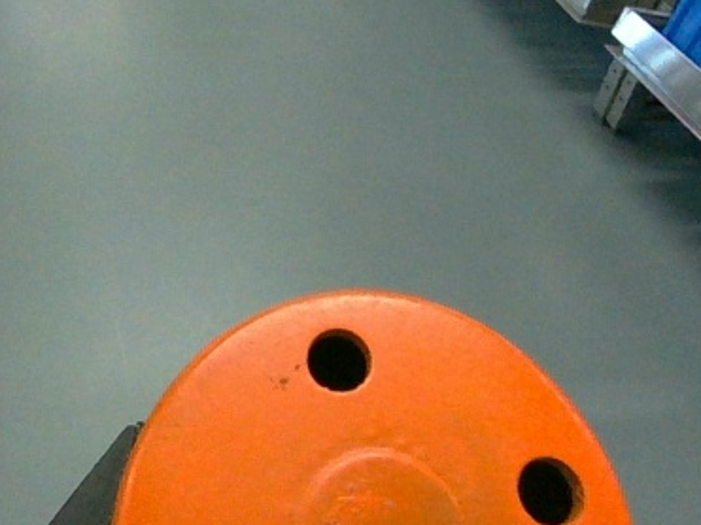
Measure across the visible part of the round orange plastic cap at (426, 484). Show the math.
True size ≈ 4.5 cm
Edges: (123, 484), (618, 484)
Apparent size = 618 - 123 = 495 px
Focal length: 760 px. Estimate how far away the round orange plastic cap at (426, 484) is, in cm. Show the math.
Distance = focal length * true size / apparent size = 760 * 4.5 / 495 = 6.9 cm
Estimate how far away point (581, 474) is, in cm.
6.7
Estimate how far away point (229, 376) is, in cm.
6.9
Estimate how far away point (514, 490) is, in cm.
6.6
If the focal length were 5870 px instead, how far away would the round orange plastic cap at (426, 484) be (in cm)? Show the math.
Distance = focal length * true size / apparent size = 5870 * 4.5 / 495 = 53.4 cm
